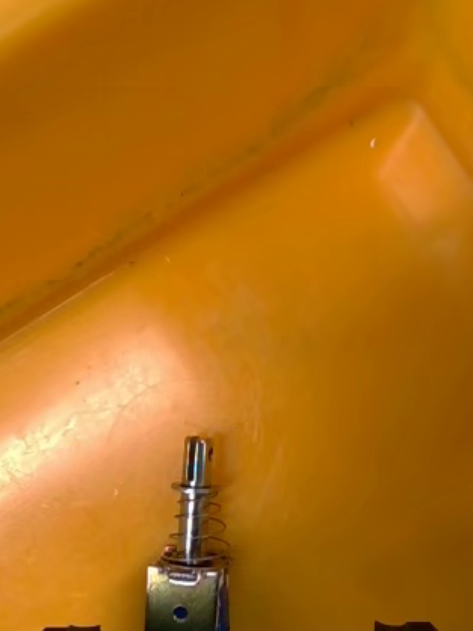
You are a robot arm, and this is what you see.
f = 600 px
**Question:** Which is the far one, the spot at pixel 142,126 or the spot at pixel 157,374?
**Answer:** the spot at pixel 157,374

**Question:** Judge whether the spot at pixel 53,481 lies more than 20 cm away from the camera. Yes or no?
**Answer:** no

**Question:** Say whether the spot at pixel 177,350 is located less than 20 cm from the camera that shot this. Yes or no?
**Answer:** yes

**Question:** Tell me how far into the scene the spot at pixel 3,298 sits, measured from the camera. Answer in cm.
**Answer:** 11.3 cm

